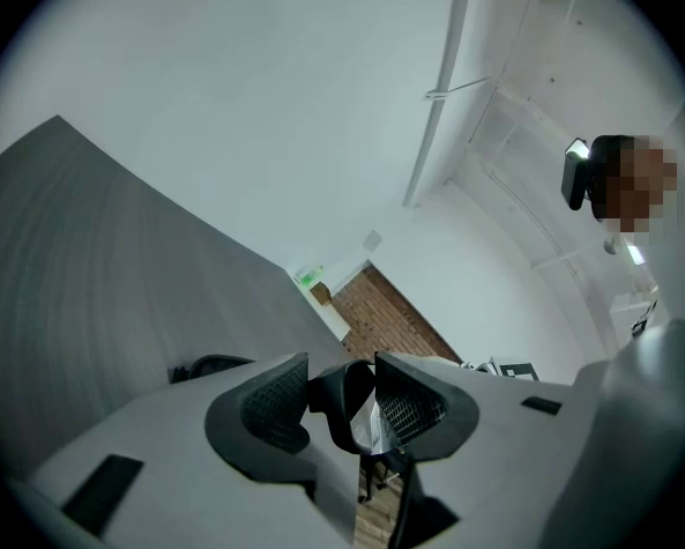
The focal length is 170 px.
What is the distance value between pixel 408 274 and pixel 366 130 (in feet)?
5.221

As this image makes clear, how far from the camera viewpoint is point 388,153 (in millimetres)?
911

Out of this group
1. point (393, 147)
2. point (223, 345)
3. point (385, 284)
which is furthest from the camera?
point (385, 284)

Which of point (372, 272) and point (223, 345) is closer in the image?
point (223, 345)

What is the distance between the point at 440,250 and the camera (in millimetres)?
1934

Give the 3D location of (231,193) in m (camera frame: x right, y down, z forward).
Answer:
(-0.376, -0.273, 0.494)

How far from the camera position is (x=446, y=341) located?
69.21 inches

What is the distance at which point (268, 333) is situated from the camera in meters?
0.438

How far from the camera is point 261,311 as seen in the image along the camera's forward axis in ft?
1.622

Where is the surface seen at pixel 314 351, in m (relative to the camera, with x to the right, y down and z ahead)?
(-0.104, 0.294, 0.623)

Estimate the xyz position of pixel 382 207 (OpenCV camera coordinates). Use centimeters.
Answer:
(38.6, -63.8, 156.5)

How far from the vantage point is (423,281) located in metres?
1.908

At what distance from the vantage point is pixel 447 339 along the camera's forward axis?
5.789 feet

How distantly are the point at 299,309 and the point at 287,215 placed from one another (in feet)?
1.550

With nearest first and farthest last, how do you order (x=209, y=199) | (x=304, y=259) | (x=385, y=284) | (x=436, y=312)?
1. (x=209, y=199)
2. (x=304, y=259)
3. (x=436, y=312)
4. (x=385, y=284)

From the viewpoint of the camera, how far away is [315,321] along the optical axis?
961mm

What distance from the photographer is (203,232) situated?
44.5 centimetres

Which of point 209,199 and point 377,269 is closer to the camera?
point 209,199

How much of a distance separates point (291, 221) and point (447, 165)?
1936mm

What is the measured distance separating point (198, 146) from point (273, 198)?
0.354 m

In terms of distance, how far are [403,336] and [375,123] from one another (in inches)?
80.64

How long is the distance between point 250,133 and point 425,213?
2.171 metres

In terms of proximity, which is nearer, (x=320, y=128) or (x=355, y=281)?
(x=320, y=128)
